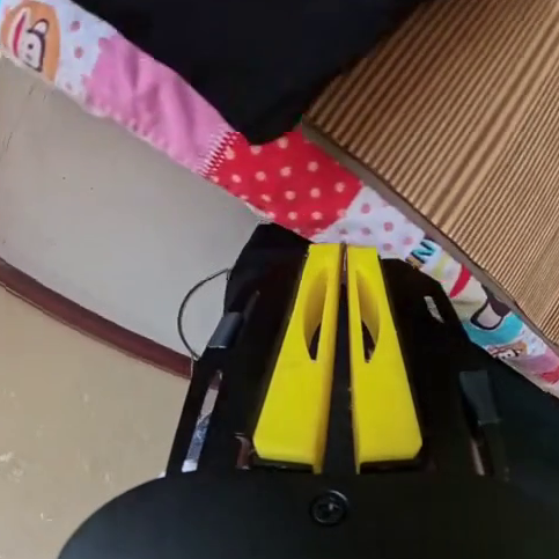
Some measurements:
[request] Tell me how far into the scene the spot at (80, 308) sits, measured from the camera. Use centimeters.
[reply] 86.1
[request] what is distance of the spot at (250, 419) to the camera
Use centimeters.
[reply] 7.0
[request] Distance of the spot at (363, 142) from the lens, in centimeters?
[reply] 21.9
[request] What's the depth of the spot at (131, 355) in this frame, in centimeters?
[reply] 88.5
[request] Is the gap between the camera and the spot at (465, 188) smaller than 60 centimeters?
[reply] yep
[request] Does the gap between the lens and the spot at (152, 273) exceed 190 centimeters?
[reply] nope
